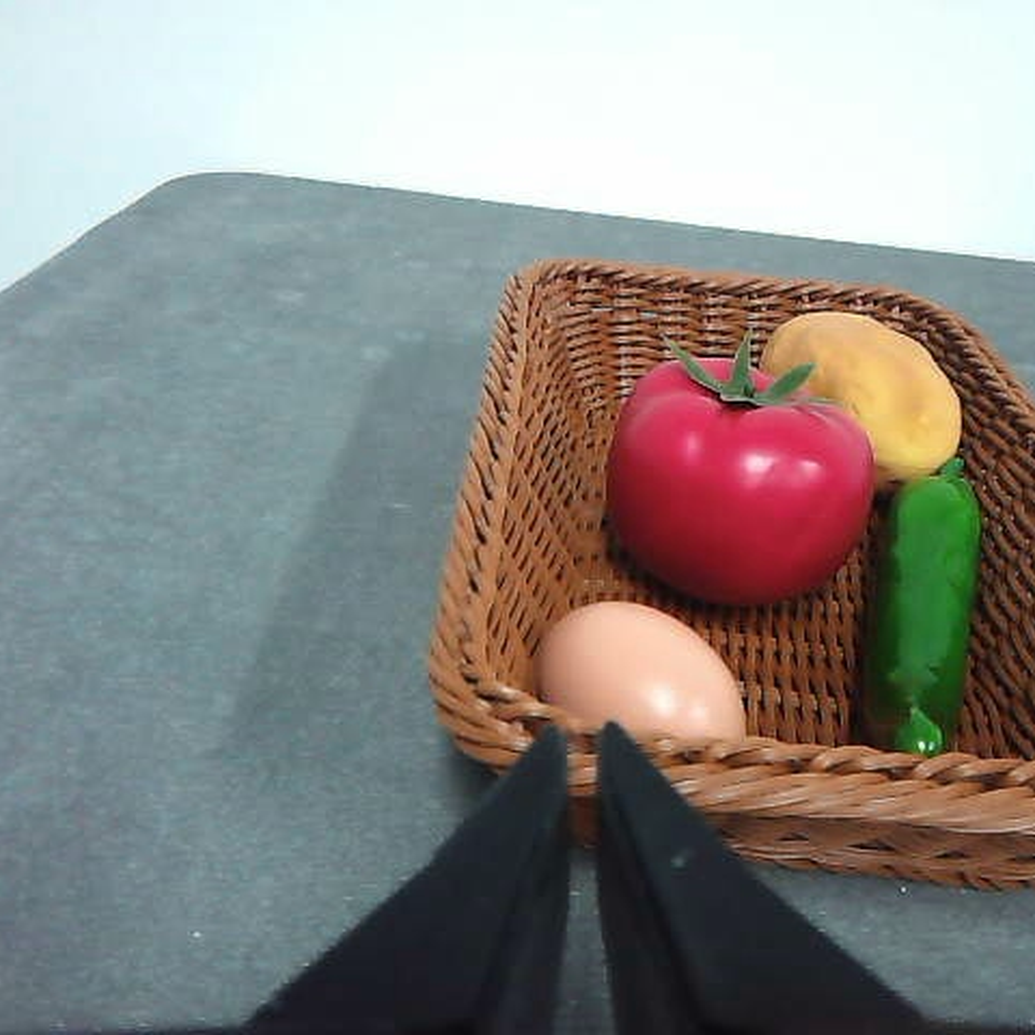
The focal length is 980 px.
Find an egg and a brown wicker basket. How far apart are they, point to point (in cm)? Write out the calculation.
Egg: at (639, 671), depth ≈ 23.9 cm
Brown wicker basket: at (503, 488), depth ≈ 27.2 cm
Difference across the image ≈ 5.8 cm
Depth difference = 27.2 - 23.9 = 3.3 cm
Straight-line distance = sqrt(difference across the image^2 + depth difference^2) = sqrt(5.8^2 + 3.3^2) = 6.7 cm
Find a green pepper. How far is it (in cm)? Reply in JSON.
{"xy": [921, 604], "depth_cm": 29.2}
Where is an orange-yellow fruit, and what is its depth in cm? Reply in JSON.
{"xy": [870, 389], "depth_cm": 35.6}
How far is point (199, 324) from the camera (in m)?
0.485
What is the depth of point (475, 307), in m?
0.540
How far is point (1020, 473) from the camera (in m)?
0.328
